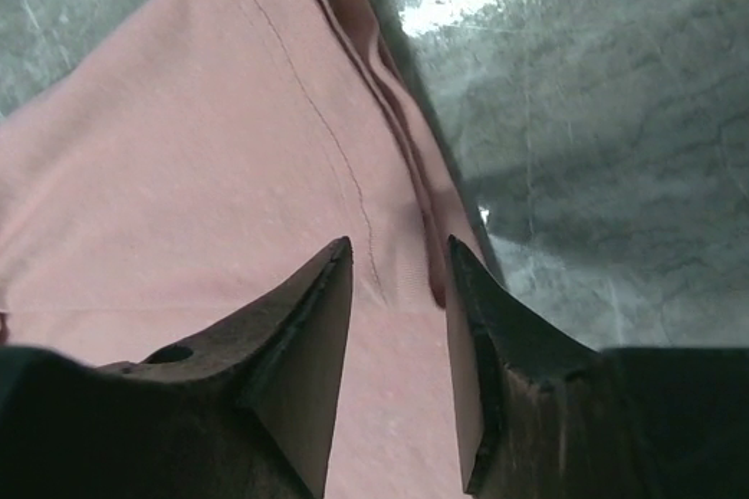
With the gripper as reference, the hemmed pink cloth at (243, 128) sits to the left.
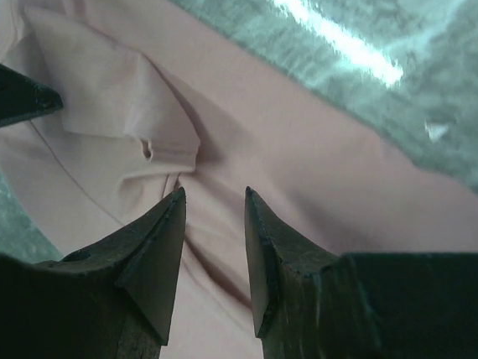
With the gripper as reference, the hemmed pink cloth at (147, 80) sits to the left.
